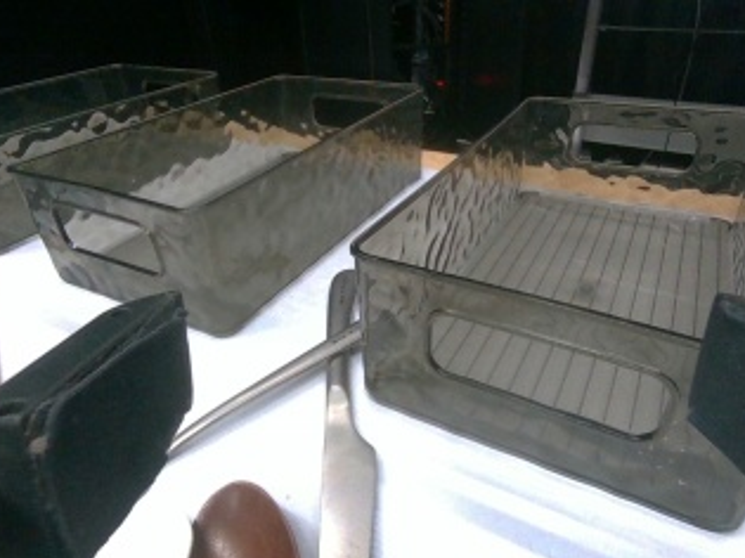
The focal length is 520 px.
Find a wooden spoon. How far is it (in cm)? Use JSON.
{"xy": [242, 537], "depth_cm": 16.4}
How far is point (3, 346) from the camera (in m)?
0.281
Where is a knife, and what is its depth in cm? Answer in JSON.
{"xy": [348, 457], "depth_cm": 20.3}
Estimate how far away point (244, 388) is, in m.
0.230
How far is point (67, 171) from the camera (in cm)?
32.8
